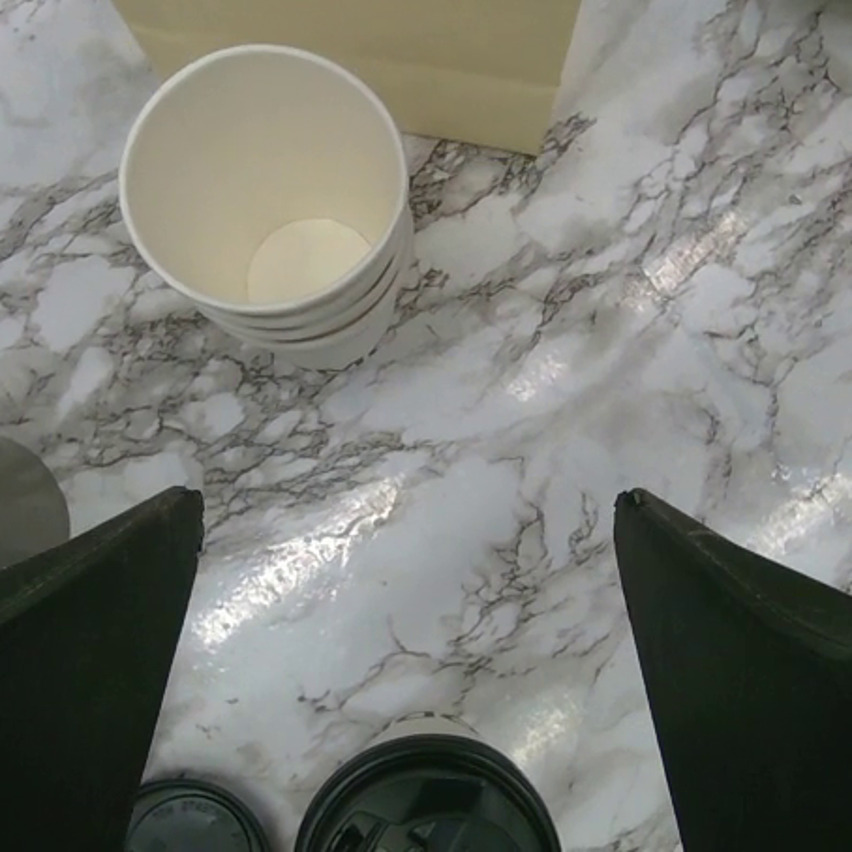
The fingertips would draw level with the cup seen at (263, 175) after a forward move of 0.176 metres.
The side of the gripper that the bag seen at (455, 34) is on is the right.
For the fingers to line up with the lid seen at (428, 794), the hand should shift 0.004 metres right.
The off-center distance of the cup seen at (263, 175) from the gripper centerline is 0.062 metres left.
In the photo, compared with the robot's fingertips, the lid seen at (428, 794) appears lower.
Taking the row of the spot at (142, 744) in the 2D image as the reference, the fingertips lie above it.
